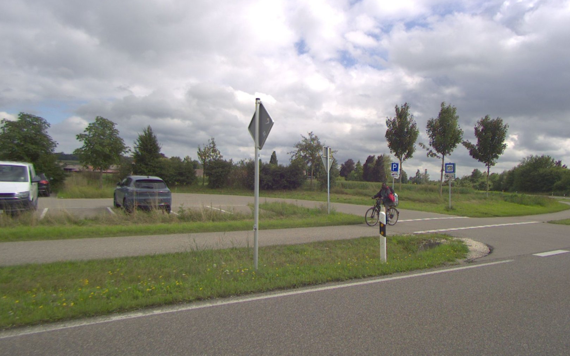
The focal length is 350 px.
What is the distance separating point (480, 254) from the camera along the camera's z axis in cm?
789

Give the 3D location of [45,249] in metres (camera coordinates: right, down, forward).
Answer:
(-5.20, 1.50, 7.53)

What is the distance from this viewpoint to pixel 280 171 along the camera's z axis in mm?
33028

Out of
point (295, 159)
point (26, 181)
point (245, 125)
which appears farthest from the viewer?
point (295, 159)

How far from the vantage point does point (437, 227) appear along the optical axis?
1282 cm

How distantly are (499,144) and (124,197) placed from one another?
28770 millimetres

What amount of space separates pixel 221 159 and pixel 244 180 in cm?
299

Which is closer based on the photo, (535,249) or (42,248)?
(42,248)

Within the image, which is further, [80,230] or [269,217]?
[269,217]

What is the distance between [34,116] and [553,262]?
30751 millimetres

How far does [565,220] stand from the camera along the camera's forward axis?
17.0 metres

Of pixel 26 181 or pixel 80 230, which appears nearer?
pixel 80 230

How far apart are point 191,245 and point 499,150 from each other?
29004 millimetres

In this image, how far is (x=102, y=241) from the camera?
336 inches

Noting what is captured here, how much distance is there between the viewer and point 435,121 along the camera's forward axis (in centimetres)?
2500

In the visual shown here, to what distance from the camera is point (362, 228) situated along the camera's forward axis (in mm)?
12099

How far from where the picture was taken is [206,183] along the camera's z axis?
34.8 meters

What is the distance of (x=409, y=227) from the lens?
12.7 metres

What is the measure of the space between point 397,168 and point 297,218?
18745 mm

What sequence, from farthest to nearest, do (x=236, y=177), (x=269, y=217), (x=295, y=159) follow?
(x=236, y=177), (x=295, y=159), (x=269, y=217)

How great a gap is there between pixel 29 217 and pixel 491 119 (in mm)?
31924

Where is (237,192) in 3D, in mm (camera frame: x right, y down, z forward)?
(-4288, 1252, 31603)

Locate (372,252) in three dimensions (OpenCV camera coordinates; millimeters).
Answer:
(2390, 1978, 9504)
